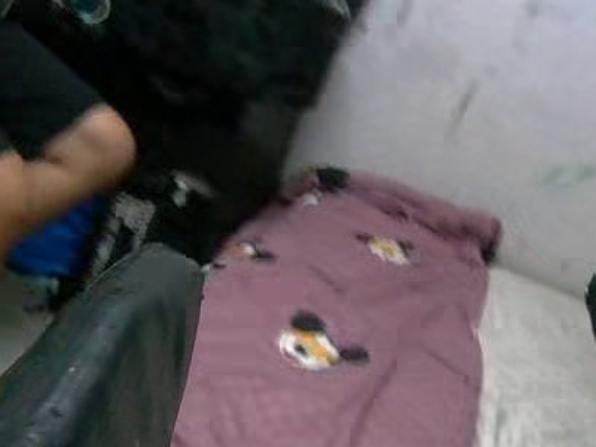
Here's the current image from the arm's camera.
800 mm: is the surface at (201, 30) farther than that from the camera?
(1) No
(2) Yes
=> 2
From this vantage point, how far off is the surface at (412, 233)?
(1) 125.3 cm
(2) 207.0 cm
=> 1
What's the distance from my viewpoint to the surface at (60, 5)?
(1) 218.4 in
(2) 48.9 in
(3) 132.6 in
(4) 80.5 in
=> 2
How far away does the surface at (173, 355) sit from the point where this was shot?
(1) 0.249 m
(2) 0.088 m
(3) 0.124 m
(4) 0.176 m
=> 2
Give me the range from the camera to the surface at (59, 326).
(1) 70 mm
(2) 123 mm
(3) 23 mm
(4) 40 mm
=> 1
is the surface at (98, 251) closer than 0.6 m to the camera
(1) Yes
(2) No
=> 2
